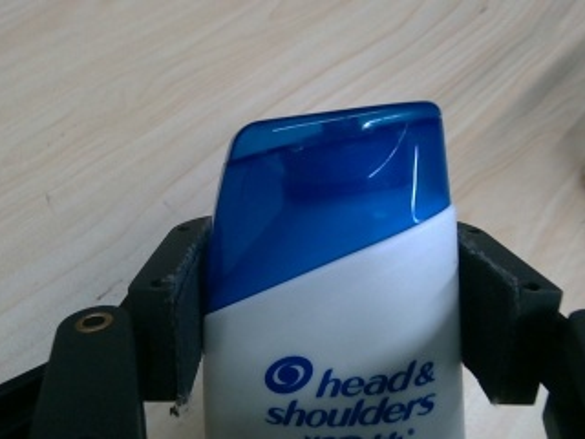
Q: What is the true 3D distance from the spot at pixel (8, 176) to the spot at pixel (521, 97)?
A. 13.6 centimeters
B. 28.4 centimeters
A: B
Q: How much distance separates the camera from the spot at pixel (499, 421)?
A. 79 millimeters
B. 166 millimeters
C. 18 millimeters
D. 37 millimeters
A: B
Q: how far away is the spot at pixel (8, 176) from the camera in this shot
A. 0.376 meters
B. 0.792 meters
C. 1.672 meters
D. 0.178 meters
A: D
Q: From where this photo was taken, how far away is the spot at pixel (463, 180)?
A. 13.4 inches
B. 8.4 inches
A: B
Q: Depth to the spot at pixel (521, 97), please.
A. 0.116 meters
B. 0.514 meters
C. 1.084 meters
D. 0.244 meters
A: D
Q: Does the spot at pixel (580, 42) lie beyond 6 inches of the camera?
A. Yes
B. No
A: A
